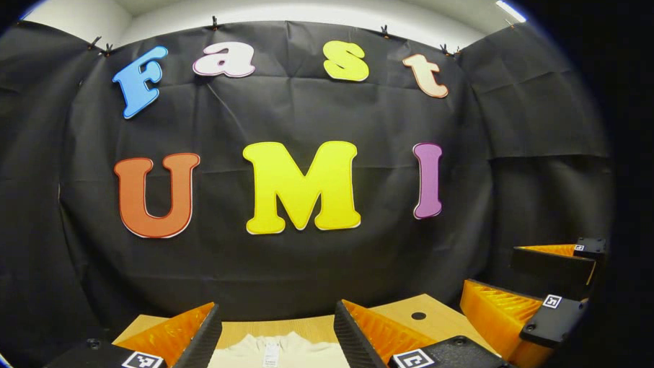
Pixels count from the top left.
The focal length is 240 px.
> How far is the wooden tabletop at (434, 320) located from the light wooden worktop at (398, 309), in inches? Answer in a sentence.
The real-world distance between the wooden tabletop at (434, 320) and the light wooden worktop at (398, 309) is approximately 5.6 in.
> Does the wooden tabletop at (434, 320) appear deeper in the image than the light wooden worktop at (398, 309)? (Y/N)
N.
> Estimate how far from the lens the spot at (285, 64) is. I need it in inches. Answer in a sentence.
The camera sees the spot at (285, 64) at a depth of 28.1 in.
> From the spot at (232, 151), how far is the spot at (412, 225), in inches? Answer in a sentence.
As the crow flies, the spot at (232, 151) to the spot at (412, 225) is 24.8 in.
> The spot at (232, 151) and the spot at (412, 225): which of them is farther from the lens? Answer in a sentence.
Of the spot at (232, 151) and the spot at (412, 225), the one sitting further away is the spot at (412, 225).
